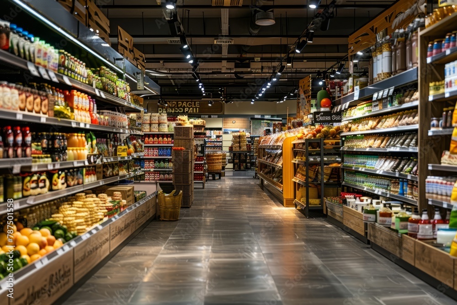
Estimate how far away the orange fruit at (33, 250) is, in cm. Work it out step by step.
Opposite edges: (26, 248), (39, 248)
Physical size ≈ 10.6 cm
Size in the image = 39 − 26 = 13 px
Focal length ≈ 380 px
Depth = focal length × physical size ÷ size in the image = 380 × 10.6 ÷ 13 = 309.8 cm
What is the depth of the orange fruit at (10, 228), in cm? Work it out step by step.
Opposite edges: (3, 229), (16, 229)
Physical size ≈ 11.1 cm
Size in the image = 16 − 3 = 13 px
Depth = focal length × physical size ÷ size in the image = 380 × 11.1 ÷ 13 = 324.5 cm
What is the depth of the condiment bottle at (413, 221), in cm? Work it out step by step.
Opposite edges: (416, 208), (410, 236)
Physical size ≈ 30.0 cm
Size in the image = √((416 − 410)² + (236 − 208)²) = 29 px
Depth = focal length × physical size ÷ size in the image = 380 × 30.0 ÷ 29 = 393.1 cm
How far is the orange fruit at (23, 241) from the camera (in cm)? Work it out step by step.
Opposite edges: (15, 240), (29, 240)
Physical size ≈ 11.0 cm
Size in the image = 29 − 15 = 14 px
Depth = focal length × physical size ÷ size in the image = 380 × 11.0 ÷ 14 = 298.6 cm
